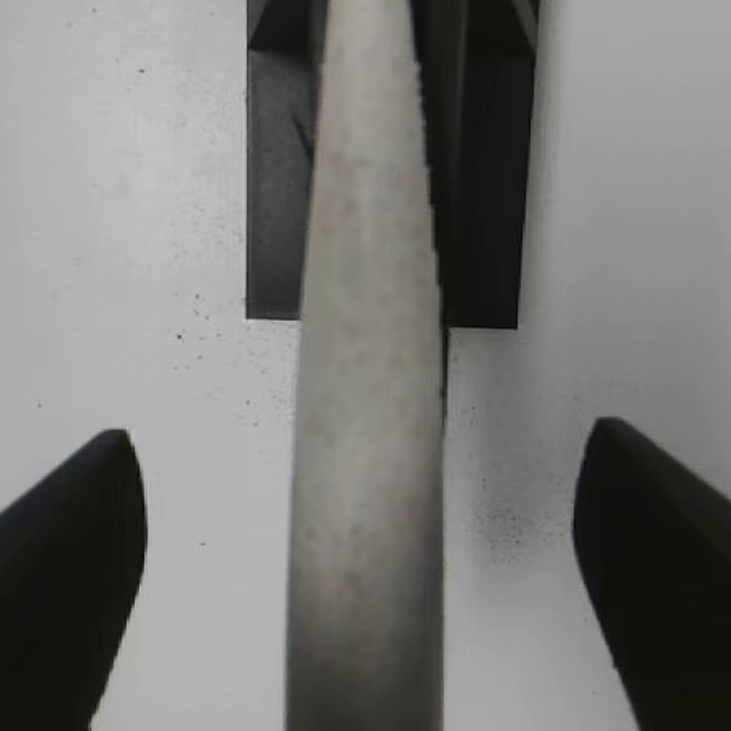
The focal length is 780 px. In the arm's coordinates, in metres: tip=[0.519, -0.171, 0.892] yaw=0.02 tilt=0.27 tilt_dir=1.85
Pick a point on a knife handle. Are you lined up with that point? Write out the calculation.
Knife handle: at (364, 446)
Spot straight below the gripper: (366, 484)
Error right in the picture ~ 0.001 m
Error up in the picture ~ 0.016 m
Picture right, in the arm's axes = (cos(yaw), sin(yaw)) = (cos(0.02), sin(0.02)) = (1.000, 0.020)
Picture up, in the arm's axes = (-sin(yaw), cos(yaw)) = (-0.020, 1.000)
Move = error right * picture right + error up * picture up = 0.001 * (1.000, 0.020) + 0.016 * (-0.020, 1.000) = (0.001, 0.016) m
Goal = tip + move = (0.519, -0.171) + (0.001, 0.016) = (0.520, -0.155) m
Length of the move = sqrt(0.001**2 + 0.016**2) = 0.016 m
Lined up (within 0.02 m)? 0.016 < 0.02, so yes
